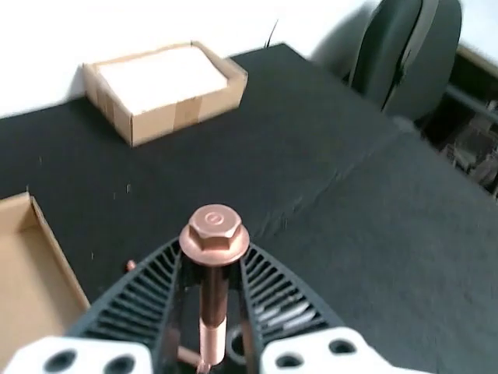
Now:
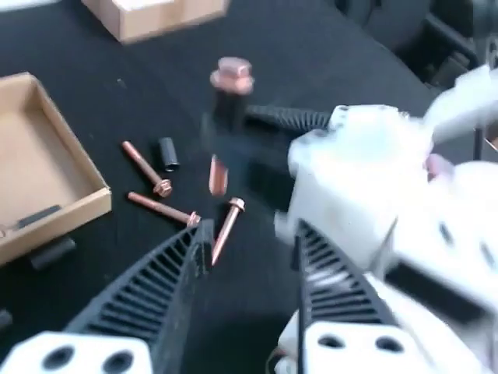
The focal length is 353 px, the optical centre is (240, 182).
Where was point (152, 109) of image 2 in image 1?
[159, 217]
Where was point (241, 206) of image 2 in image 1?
hidden
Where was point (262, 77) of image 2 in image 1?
[279, 170]
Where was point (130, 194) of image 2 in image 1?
hidden
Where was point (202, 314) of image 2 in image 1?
out of view
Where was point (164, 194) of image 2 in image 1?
hidden
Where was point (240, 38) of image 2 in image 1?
[254, 129]
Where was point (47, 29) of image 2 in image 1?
[55, 135]
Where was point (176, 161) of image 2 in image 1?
hidden
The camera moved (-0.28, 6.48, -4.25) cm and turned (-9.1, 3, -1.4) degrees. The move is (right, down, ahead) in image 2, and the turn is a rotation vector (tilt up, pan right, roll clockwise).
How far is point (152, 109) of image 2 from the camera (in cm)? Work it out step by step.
Match in image 1: (159, 217)
Lens distortion: small
Without the rotation = (159, 217) rotated by (9.1, -3, 1.4) degrees = (139, 159)
Parallax in y = 159 - 109 = 50 px
Pixels from centre = 159 - 182 = -23 px
Depth = (focal length * move down - pixels from centre * move ahead) / parallax = (353 * 6.48 - (-23) * (-4.25)) / 50 = (2287.44 - 97.75) / 50 = 2189.69 / 50 = 43.8 cm
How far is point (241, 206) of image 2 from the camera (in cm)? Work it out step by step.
Match in image 1: hidden, so can't triangulate
Estimated depth: about 39.2 cm
